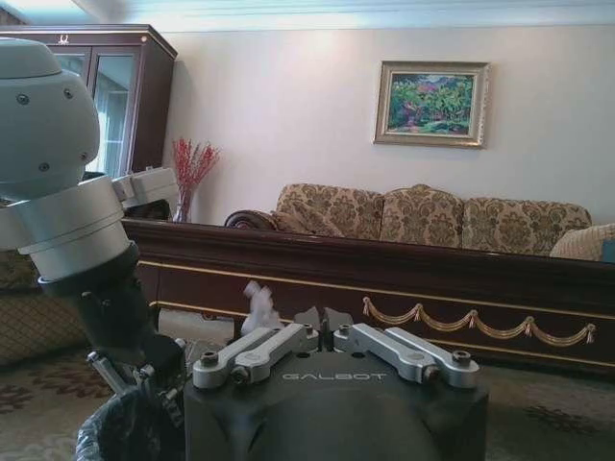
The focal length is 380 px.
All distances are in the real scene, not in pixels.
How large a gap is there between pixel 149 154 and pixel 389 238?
6.690 feet

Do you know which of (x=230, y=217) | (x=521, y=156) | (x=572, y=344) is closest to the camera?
(x=572, y=344)

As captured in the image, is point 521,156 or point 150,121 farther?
point 150,121

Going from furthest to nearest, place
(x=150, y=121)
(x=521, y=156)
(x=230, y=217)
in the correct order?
(x=150, y=121) > (x=521, y=156) > (x=230, y=217)

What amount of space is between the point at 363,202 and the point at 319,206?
1.017 feet

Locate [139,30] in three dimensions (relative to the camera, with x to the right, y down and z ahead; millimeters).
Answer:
(-1243, -1551, 2855)

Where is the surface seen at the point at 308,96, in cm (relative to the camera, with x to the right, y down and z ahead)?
(5.2, -111.7, 307.8)

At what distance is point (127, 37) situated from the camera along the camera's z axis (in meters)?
2.934

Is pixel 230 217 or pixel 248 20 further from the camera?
pixel 248 20

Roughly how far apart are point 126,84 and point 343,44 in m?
1.770

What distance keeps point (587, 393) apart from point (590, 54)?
95.65 inches

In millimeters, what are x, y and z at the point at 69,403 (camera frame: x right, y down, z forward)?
(-628, 462, 1008)

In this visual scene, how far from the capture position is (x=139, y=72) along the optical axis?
290.6 centimetres

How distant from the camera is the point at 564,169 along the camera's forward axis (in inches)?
105.12

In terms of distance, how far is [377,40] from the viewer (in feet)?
9.841

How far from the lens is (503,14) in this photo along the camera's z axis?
2.825 m

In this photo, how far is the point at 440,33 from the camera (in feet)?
9.543

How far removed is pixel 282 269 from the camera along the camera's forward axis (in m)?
0.862

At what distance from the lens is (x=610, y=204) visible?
259.3 cm

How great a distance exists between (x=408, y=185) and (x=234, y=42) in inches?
75.88

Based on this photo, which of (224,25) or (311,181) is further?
(224,25)

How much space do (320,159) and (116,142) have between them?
1.627 metres

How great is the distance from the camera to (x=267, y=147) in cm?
311.5
